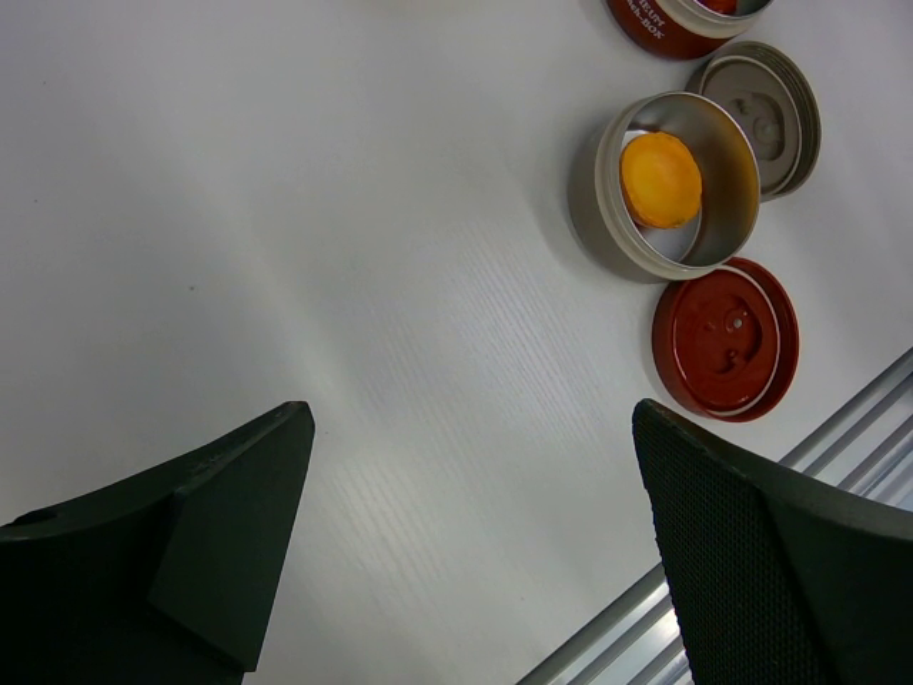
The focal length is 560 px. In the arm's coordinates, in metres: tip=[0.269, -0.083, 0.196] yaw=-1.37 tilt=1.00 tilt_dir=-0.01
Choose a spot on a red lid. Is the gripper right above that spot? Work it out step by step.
Red lid: at (723, 327)
Going straight down, the gripper lands at: (373, 404)
Gap right in the picture ≈ 0.251 m
Gap up in the picture ≈ 0.053 m
Picture right, in the arm's axes = (cos(yaw), sin(yaw)) = (cos(-1.37), sin(-1.37)) = (0.199, -0.980)
Picture up, in the arm's axes = (-sin(yaw), cos(yaw)) = (0.980, 0.199)
Move = gap right * picture right + gap up * picture up = 0.251 * (0.199, -0.980) + 0.053 * (0.980, 0.199) = (0.102, -0.235) m
Target = tip + move = (0.269, -0.083) + (0.102, -0.235) = (0.371, -0.318) m
Distance to move = sqrt(0.102^2 + (-0.235)^2) = 0.256 m
Lined up (within 0.02 m)? 0.256 >= 0.02, so no
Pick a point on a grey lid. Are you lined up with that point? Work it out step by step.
Grey lid: at (749, 79)
Going straight down, the gripper lands at: (373, 404)
Gap right in the picture ≈ 0.278 m
Gap up in the picture ≈ 0.241 m
Picture right, in the arm's axes = (cos(yaw), sin(yaw)) = (cos(-1.37), sin(-1.37)) = (0.199, -0.980)
Picture up, in the arm's axes = (-sin(yaw), cos(yaw)) = (0.980, 0.199)
Move = gap right * picture right + gap up * picture up = 0.278 * (0.199, -0.980) + 0.241 * (0.980, 0.199) = (0.292, -0.224) m
Target = tip + move = (0.269, -0.083) + (0.292, -0.224) = (0.561, -0.307) m
Distance to move = sqrt(0.292^2 + (-0.224)^2) = 0.368 m
Lined up (within 0.02 m)? 0.368 >= 0.02, so no
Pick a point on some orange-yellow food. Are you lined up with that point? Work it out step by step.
Orange-yellow food: at (661, 174)
Going straight down, the gripper lands at: (373, 404)
Gap right in the picture ≈ 0.178 m
Gap up in the picture ≈ 0.146 m
Picture right, in the arm's axes = (cos(yaw), sin(yaw)) = (cos(-1.37), sin(-1.37)) = (0.199, -0.980)
Picture up, in the arm's axes = (-sin(yaw), cos(yaw)) = (0.980, 0.199)
Move = gap right * picture right + gap up * picture up = 0.178 * (0.199, -0.980) + 0.146 * (0.980, 0.199) = (0.179, -0.145) m
Target = tip + move = (0.269, -0.083) + (0.179, -0.145) = (0.448, -0.228) m
Distance to move = sqrt(0.179^2 + (-0.145)^2) = 0.230 m
Lined up (within 0.02 m)? 0.230 >= 0.02, so no
